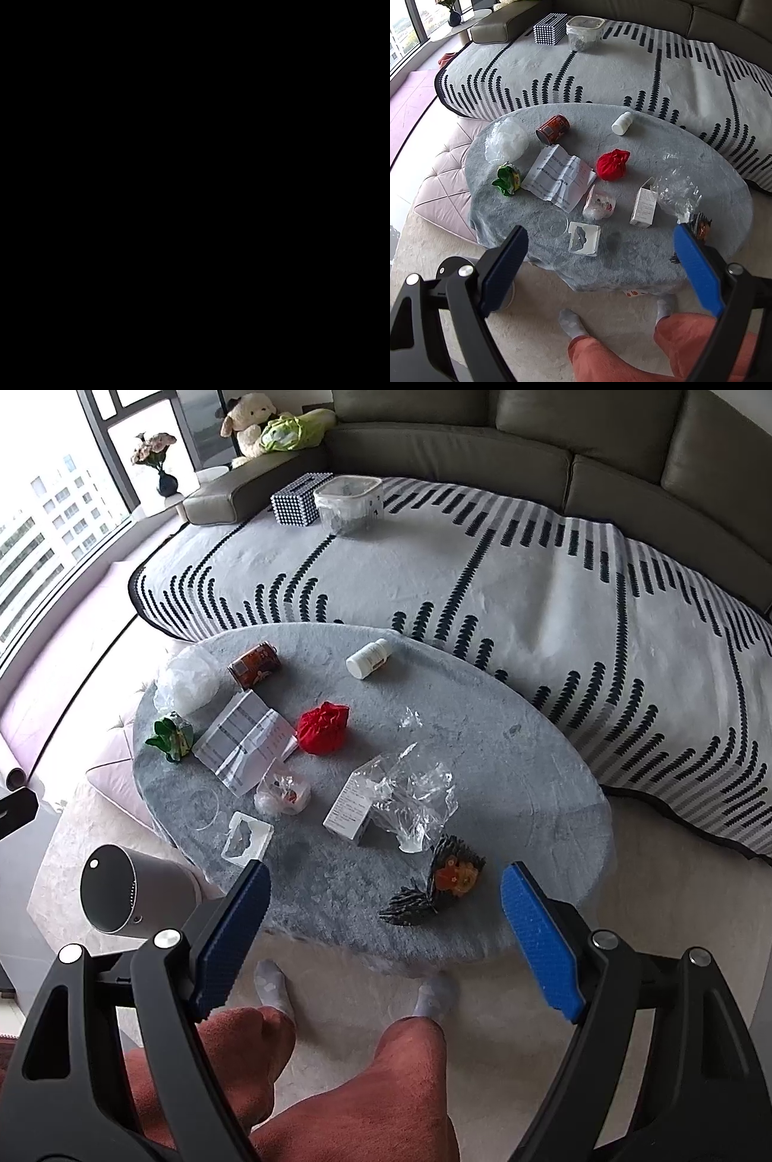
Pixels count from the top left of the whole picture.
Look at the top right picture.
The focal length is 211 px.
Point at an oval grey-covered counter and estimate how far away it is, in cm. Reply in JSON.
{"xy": [702, 155], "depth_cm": 65.2}
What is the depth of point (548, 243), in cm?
49.4
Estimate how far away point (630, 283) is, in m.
0.468
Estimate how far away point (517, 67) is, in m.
0.793
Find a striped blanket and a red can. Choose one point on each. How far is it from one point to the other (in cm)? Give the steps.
Striped blanket: pixel (651, 73), depth ≈ 80.4 cm
Red can: pixel (553, 129), depth ≈ 59.5 cm
Difference in the image plane ≈ 45.9 cm
Depth difference = 80.4 − 59.5 = 20.9 cm
Total distance = √(difference in the image plane² + depth difference²) = √(45.9² + 20.9²) = 50.4 cm
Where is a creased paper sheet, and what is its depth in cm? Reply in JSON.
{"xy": [560, 177], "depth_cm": 57.3}
